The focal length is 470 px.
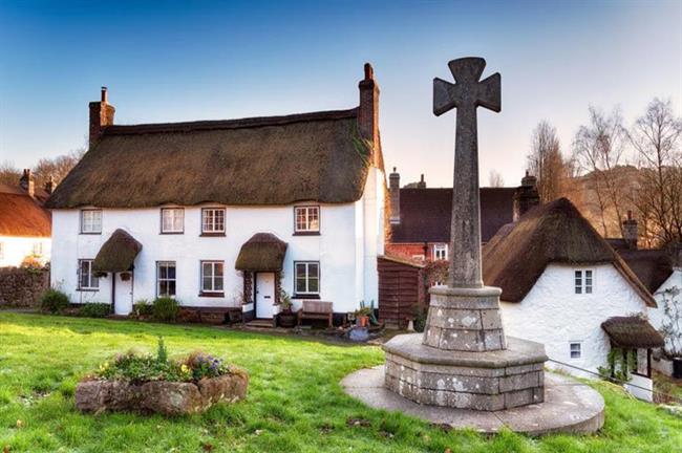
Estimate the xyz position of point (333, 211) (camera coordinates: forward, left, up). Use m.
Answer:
(21.11, 0.35, 0.68)

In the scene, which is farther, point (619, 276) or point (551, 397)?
point (619, 276)

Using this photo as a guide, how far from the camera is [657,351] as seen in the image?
25531 mm

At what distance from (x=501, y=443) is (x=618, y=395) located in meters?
4.93

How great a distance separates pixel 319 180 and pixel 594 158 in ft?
93.2

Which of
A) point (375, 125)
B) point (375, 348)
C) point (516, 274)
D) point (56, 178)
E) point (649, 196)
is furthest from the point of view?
point (56, 178)

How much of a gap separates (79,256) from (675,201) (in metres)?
37.4

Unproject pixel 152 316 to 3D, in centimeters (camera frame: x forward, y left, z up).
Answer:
(2219, 885, -422)

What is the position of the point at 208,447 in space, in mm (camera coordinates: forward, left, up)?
(5457, 1534, -2553)

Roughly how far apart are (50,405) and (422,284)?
59.6 feet

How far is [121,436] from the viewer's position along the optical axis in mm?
5527

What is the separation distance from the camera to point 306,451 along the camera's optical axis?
543 centimetres

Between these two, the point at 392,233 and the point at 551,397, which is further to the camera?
the point at 392,233

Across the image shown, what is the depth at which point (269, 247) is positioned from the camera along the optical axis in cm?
2122

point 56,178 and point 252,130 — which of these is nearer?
point 252,130

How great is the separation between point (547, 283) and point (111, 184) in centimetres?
2121

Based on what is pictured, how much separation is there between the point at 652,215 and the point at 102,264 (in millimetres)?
37182

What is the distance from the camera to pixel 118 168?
2502 centimetres

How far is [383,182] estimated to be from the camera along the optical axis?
2569 cm

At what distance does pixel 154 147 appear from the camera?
84.8ft

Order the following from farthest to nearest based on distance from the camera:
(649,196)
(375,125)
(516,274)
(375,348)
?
(649,196), (375,125), (516,274), (375,348)

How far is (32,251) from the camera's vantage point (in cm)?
3553

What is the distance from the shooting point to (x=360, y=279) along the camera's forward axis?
70.6 ft
